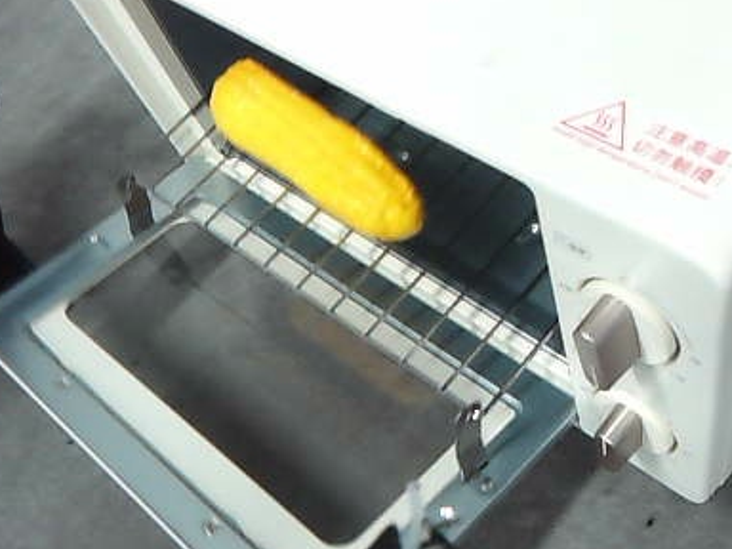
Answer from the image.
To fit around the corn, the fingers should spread 3.7 centimeters.
